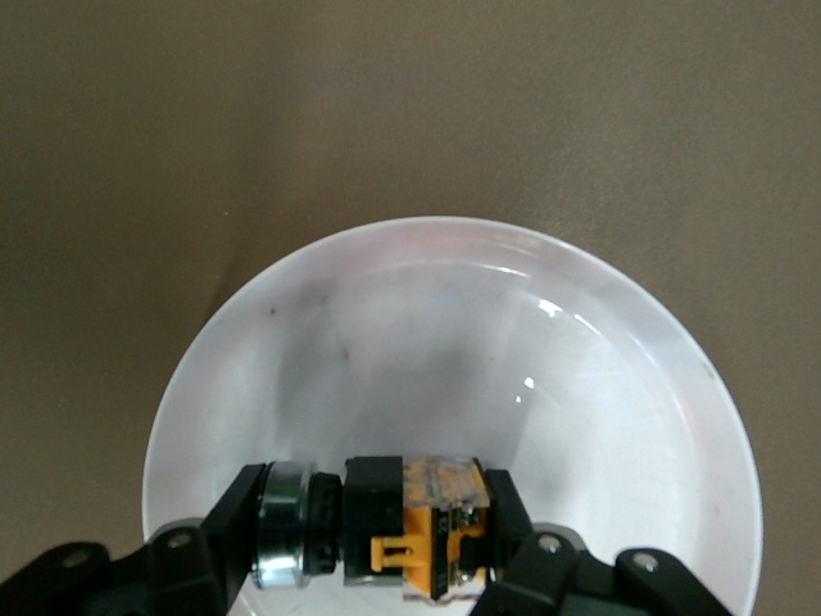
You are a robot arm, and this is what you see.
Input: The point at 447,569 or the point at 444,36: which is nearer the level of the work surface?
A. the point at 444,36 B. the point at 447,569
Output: A.
